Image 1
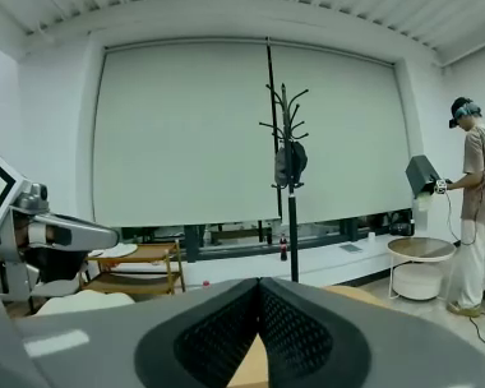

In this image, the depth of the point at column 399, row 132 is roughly 6.1 feet.
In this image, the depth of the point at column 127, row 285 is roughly 3.9 feet.
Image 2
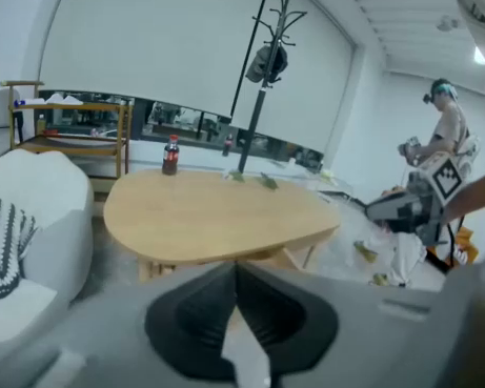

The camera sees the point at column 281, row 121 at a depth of 5.6 feet.
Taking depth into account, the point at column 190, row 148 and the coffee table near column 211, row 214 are 3.8 feet apart.
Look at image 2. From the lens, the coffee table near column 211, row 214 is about 1.5 feet away.
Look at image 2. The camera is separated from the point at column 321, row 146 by 7.5 feet.
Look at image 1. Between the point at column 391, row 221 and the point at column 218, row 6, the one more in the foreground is the point at column 218, row 6.
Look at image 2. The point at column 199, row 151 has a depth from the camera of 4.6 feet.
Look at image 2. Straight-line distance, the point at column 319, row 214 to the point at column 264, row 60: 3.4 feet.
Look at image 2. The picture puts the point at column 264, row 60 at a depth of 2.8 feet.
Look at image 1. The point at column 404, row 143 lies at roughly 6.1 feet from the camera.
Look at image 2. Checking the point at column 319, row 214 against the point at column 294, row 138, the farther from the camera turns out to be the point at column 294, row 138.
